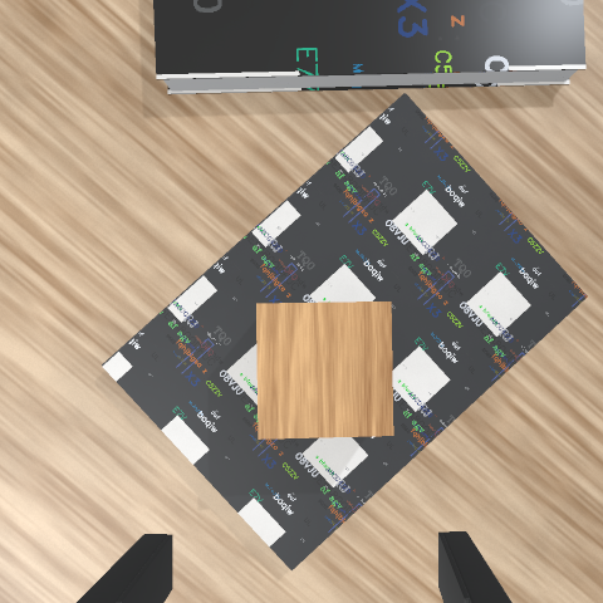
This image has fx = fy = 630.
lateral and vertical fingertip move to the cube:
right 0 centimeters, up 3 centimeters
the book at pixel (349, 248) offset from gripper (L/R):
right 1 centimeter
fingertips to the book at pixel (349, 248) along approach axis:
17 centimeters
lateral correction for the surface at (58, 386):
left
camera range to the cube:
26 centimeters
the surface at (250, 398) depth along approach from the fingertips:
17 centimeters
